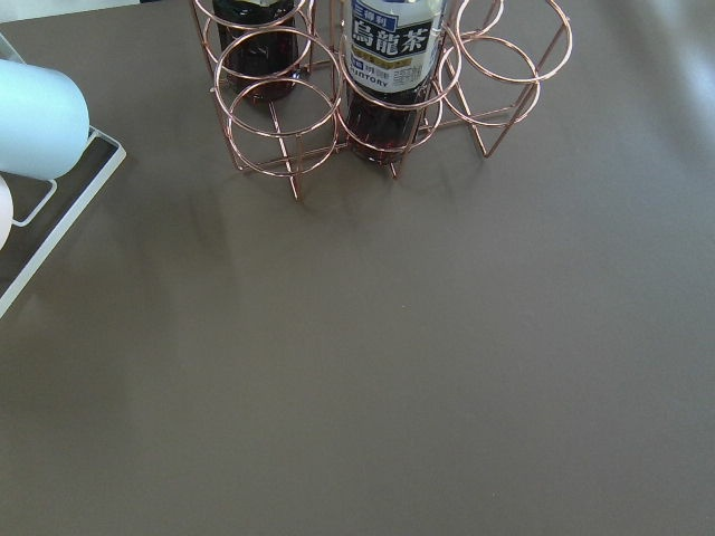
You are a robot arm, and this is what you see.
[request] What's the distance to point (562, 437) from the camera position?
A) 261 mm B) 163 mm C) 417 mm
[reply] C
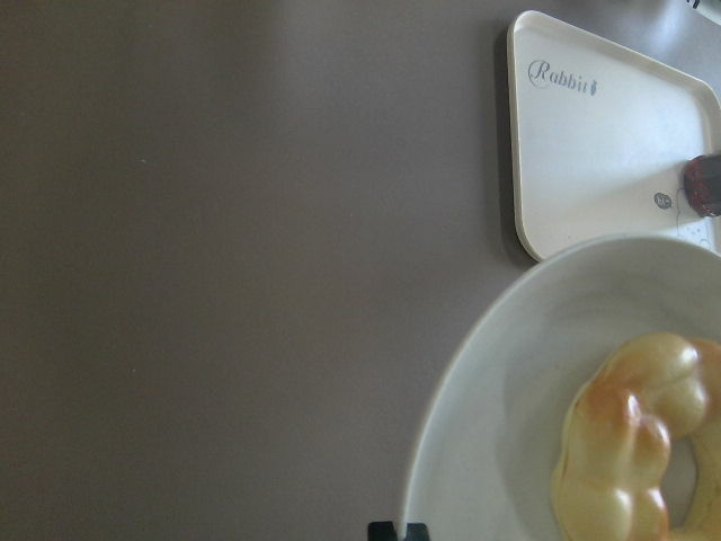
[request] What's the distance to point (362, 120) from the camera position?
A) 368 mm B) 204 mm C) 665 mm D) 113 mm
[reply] A
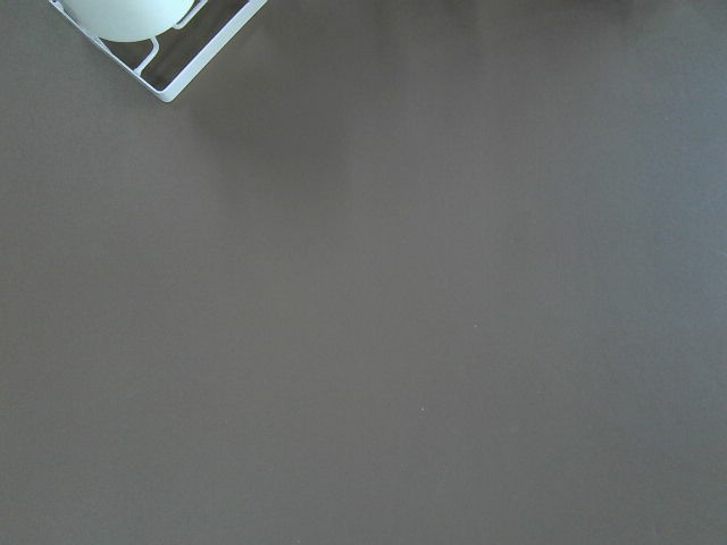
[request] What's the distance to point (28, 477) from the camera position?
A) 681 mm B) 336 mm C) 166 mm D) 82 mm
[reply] B
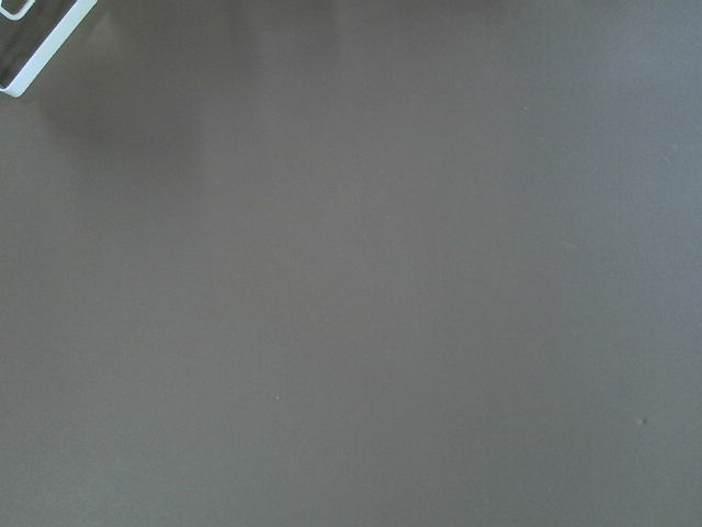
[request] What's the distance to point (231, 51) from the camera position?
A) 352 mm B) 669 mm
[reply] A
